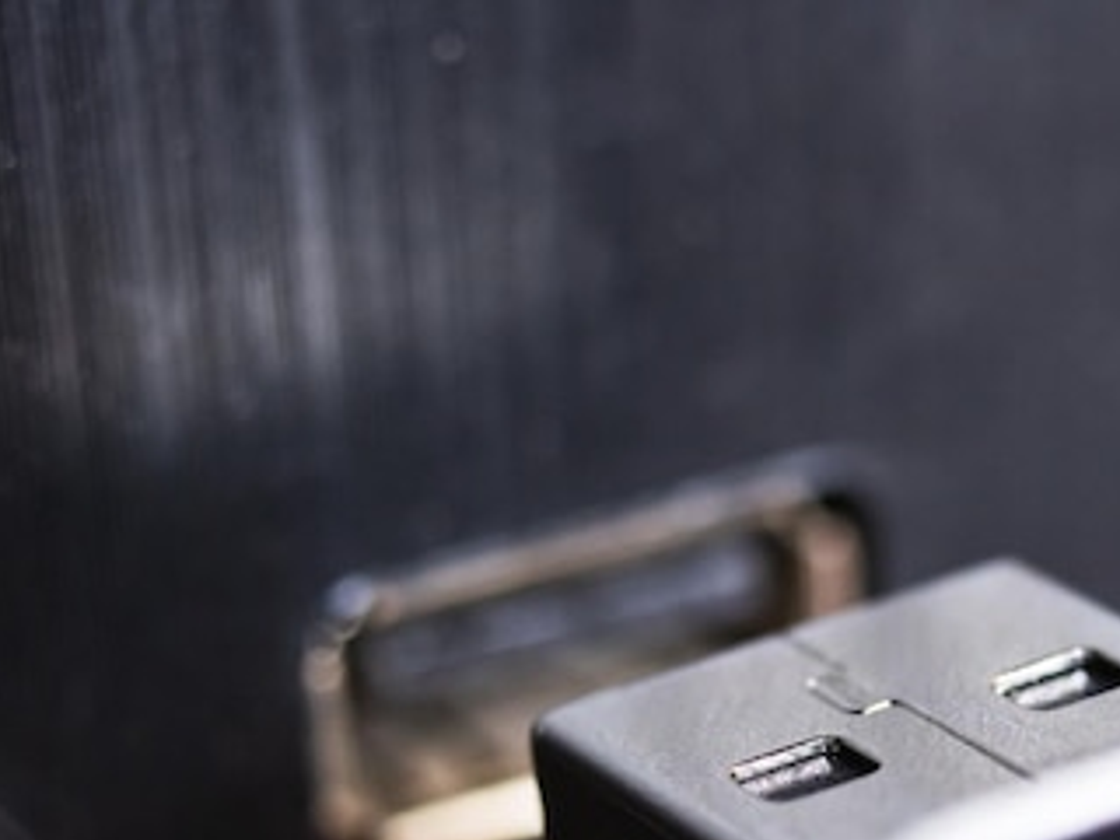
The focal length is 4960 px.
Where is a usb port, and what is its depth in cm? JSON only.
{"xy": [558, 642], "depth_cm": 11.3}
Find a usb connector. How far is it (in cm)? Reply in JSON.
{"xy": [831, 761], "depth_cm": 9.5}
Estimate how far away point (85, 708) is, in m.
0.104
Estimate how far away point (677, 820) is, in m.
0.093
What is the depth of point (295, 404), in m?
0.105
